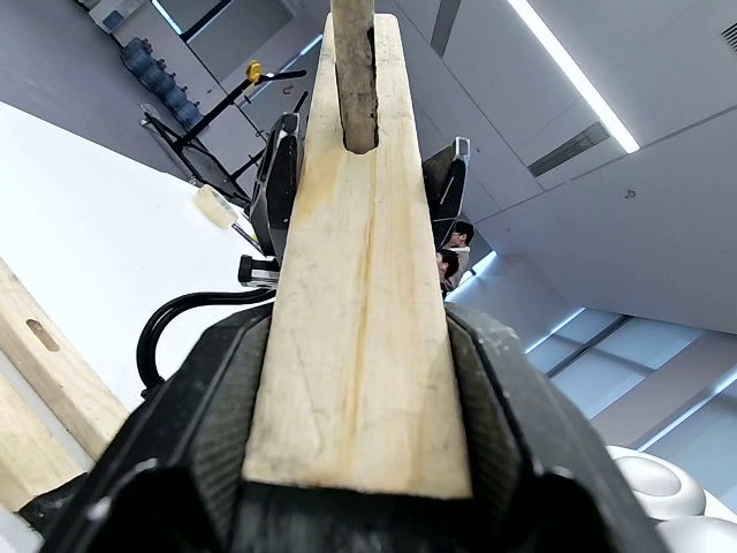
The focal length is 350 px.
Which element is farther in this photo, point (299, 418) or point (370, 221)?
point (370, 221)

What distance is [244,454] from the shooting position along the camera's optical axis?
64 mm

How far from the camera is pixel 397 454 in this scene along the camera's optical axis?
6.5 cm

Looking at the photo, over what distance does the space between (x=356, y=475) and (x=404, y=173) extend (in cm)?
8.9

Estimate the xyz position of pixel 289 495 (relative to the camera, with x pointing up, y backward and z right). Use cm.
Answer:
(-3.5, -6.1, -1.4)

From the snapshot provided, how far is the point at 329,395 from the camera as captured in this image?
0.231 ft

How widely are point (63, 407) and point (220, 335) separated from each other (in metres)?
0.273

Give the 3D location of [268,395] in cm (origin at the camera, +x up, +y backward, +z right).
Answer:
(-2.0, -7.0, -2.0)

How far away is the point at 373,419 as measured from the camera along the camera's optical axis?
68 millimetres

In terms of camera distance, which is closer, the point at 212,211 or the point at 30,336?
the point at 30,336

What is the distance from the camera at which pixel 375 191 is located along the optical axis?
0.108m

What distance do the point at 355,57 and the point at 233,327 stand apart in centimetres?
8.6

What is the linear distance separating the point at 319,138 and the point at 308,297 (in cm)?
7.1

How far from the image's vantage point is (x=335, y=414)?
0.069m

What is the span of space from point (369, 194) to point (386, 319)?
0.149ft

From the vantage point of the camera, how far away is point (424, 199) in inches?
4.25

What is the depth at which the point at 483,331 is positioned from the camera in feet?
0.238

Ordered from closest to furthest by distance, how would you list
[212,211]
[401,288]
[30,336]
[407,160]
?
[401,288], [407,160], [30,336], [212,211]

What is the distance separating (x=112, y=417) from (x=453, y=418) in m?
0.313

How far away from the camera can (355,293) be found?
8.5 cm

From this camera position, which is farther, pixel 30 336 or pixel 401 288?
pixel 30 336

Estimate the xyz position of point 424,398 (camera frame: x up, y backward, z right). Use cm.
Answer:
(-2.1, -7.1, 1.1)

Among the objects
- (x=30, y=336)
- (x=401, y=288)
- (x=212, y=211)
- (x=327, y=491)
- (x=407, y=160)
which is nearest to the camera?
(x=327, y=491)
